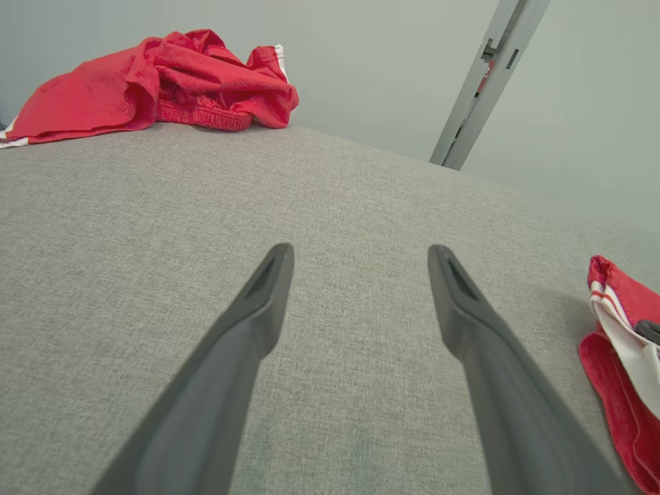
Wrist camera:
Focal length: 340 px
Can you tell me whether the point at x=125, y=298 or the point at x=117, y=75 is closer to the camera?
point at x=125, y=298

Can you tell me whether the point at x=465, y=128 or the point at x=267, y=238 is closer to the camera?
point at x=267, y=238

Can you tell me whether the point at x=612, y=212 or the point at x=155, y=63 is closer to the camera?
point at x=155, y=63

